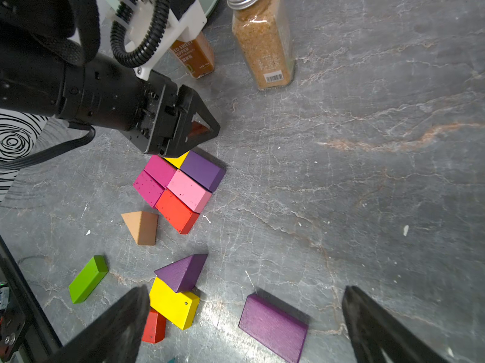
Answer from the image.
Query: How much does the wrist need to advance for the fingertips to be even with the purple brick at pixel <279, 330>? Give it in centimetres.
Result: Around 4.4 cm
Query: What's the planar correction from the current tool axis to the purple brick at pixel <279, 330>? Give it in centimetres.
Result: Right by 2.9 cm, down by 10.4 cm
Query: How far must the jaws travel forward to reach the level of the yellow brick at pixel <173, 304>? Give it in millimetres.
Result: Around 83 mm
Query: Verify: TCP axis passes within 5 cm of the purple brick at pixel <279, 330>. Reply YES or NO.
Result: NO
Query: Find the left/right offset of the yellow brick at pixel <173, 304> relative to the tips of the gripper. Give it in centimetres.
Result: Left by 8.2 cm
